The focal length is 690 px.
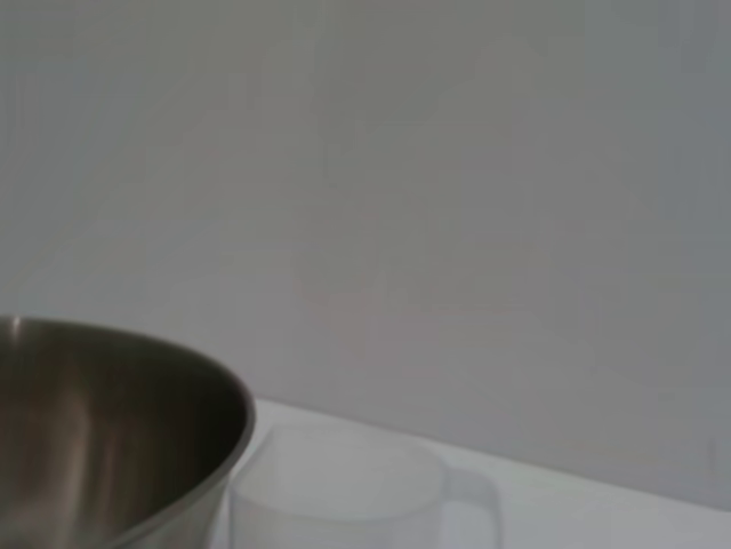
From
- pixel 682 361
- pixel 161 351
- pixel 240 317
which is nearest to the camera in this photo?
pixel 161 351

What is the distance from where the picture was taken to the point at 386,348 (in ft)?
1.46

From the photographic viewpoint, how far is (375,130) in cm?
41.6

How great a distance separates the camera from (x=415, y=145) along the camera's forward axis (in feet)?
1.34

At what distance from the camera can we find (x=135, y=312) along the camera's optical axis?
1.712 feet

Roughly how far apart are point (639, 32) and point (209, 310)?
0.32 m

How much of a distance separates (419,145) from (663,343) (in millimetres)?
175

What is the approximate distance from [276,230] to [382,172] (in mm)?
86

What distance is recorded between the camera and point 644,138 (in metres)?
0.36

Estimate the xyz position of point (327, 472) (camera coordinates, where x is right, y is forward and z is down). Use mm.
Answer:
(-27, 402, 114)

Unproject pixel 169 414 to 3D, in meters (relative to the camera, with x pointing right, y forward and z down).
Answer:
(-0.085, 0.290, 0.058)

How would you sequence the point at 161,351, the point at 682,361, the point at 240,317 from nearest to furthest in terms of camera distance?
the point at 161,351, the point at 682,361, the point at 240,317

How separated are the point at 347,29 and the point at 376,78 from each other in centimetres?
3.3

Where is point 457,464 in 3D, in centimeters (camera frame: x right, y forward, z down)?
(5.1, 42.0, 11.4)

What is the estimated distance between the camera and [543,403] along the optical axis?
413 mm

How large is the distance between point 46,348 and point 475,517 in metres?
0.23

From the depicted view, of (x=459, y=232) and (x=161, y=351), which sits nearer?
(x=161, y=351)

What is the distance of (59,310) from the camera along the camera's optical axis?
0.55 m

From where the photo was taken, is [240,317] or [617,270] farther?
[240,317]

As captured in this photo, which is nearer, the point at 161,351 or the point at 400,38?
the point at 161,351

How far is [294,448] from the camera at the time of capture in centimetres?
42.7

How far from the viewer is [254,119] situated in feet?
1.47
